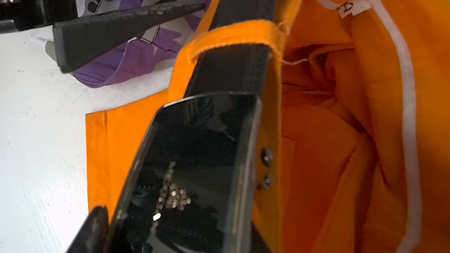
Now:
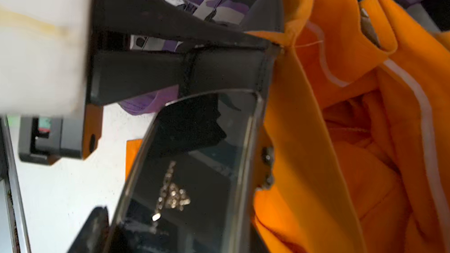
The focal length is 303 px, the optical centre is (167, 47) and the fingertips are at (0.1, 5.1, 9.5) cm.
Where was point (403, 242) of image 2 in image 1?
[370, 190]
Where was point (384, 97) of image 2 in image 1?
[359, 55]
